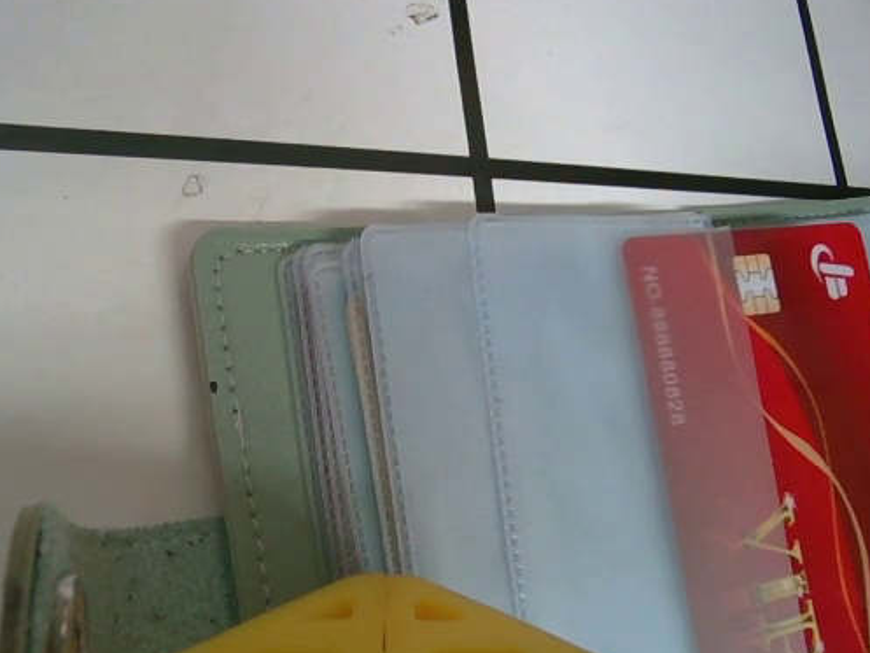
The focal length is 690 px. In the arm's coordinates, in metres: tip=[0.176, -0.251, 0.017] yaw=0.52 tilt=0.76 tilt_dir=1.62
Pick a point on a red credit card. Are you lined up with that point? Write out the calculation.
Red credit card: at (804, 545)
Spot straight below the gripper: (356, 599)
Gap right in the picture ~ 0.075 m
Gap up in the picture ~ 0.007 m
Picture right, in the arm's axes = (cos(yaw), sin(yaw)) = (cos(0.52), sin(0.52)) = (0.868, 0.497)
Picture up, in the arm's axes = (-sin(yaw), cos(yaw)) = (-0.497, 0.868)
Move = gap right * picture right + gap up * picture up = 0.075 * (0.868, 0.497) + 0.007 * (-0.497, 0.868) = (0.062, 0.043) m
Target = tip + move = (0.176, -0.251) + (0.062, 0.043) = (0.238, -0.208) m
Length of the move = sqrt(0.062**2 + 0.043**2) = 0.075 m
Lined up (within 0.02 m)? 0.075 >= 0.02, so no
